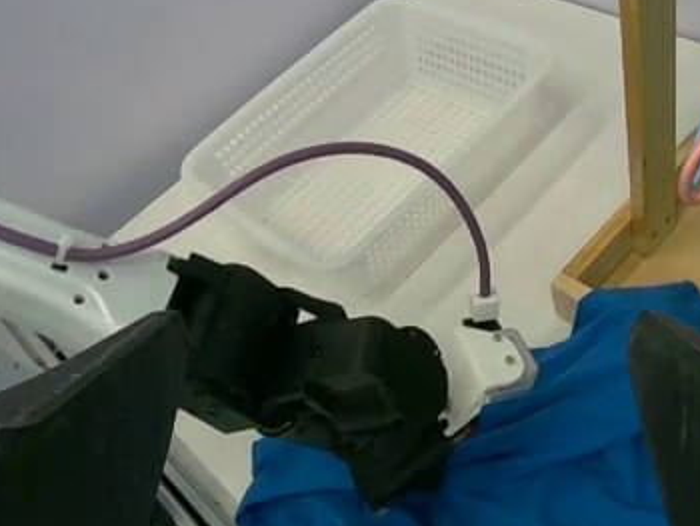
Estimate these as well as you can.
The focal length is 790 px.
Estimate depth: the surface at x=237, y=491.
Roughly 69.9 centimetres.

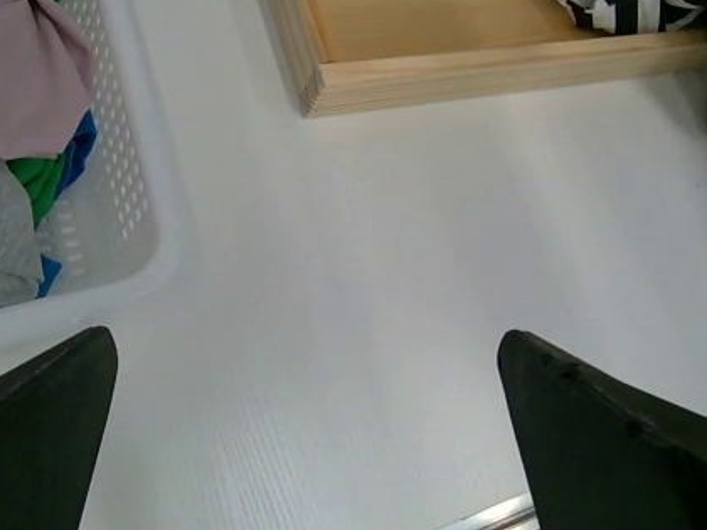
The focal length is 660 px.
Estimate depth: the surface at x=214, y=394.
Roughly 41.4 centimetres.

